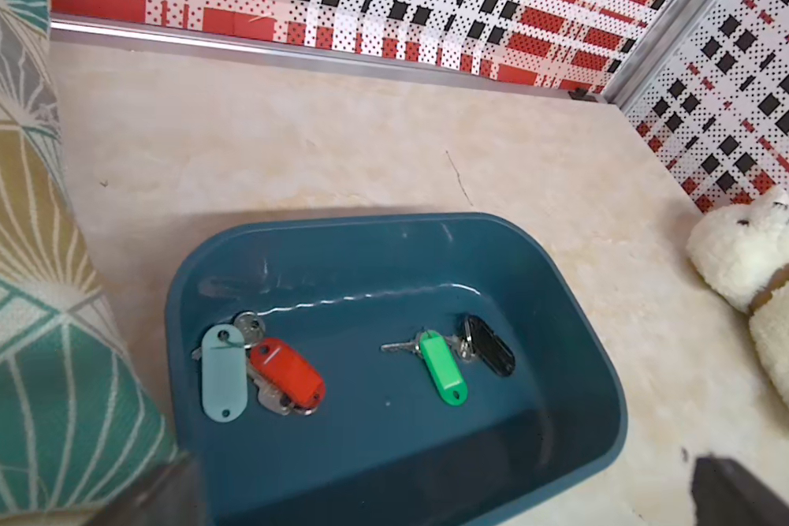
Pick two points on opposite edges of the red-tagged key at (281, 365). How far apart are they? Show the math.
Actual size ~ 4.8 cm
Opposite edges: (257, 344), (321, 401)
Apparent size = sqrt((321 - 257)**2 + (401 - 344)**2) = 86 px
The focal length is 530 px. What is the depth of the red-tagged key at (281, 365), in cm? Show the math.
Distance = focal length * actual size / apparent size = 530 * 4.8 / 86 = 29.6 cm
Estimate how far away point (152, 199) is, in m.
0.344
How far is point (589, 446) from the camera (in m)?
0.323
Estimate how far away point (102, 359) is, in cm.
18.0
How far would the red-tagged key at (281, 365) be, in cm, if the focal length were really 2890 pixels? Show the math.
Distance = focal length * actual size / apparent size = 2890 * 4.8 / 86 = 161.3 cm
